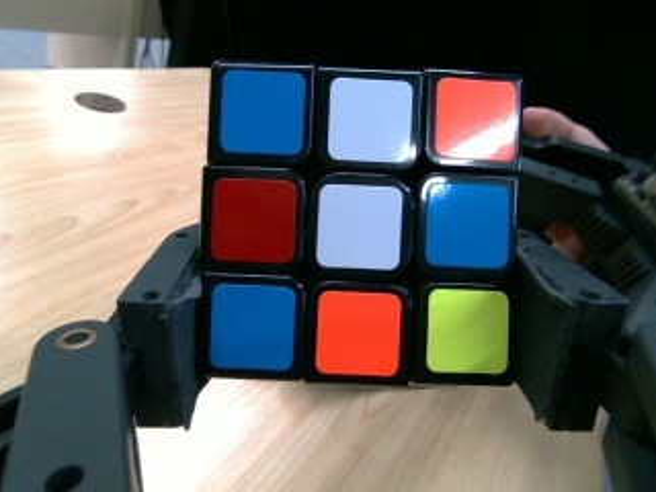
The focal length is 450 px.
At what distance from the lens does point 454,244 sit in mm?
85

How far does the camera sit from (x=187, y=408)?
7.9 cm

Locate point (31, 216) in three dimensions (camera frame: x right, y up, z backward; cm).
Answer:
(-19.0, 1.9, -27.3)

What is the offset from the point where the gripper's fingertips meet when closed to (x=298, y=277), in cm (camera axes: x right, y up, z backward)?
(-0.8, 0.1, 2.9)

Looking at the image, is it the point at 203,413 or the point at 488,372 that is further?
the point at 203,413

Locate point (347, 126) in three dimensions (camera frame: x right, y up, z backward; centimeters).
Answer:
(0.4, 2.2, -8.4)

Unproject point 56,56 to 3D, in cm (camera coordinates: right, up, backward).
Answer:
(-114.3, 79.9, -179.3)

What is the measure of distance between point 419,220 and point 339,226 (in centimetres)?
1.5

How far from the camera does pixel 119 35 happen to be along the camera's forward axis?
66.41 inches

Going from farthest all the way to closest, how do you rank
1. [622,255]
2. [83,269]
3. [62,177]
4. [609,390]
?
1. [62,177]
2. [83,269]
3. [622,255]
4. [609,390]

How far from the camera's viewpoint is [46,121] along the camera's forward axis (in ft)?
1.211

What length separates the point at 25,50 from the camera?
5.494 feet

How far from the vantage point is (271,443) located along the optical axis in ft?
0.693

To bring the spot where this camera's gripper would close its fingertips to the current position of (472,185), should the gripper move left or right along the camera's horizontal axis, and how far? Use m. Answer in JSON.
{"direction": "right", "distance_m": 0.024}

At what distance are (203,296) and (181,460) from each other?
14.1cm

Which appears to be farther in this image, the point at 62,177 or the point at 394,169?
the point at 62,177

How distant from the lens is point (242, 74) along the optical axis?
0.269ft

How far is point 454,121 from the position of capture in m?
0.085

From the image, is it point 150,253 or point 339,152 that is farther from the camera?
point 150,253

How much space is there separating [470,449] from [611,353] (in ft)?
0.693

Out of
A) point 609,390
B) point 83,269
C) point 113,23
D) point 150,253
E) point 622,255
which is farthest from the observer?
point 113,23

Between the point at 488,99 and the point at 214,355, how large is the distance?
0.071 meters

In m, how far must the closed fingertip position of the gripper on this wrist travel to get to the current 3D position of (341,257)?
0.031

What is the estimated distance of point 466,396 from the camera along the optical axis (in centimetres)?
28.8

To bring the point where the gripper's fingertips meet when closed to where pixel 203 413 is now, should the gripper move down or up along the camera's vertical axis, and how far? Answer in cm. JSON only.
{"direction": "down", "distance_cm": 7.3}

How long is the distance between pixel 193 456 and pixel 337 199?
0.528 ft

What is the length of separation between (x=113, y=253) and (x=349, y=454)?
7.25 inches
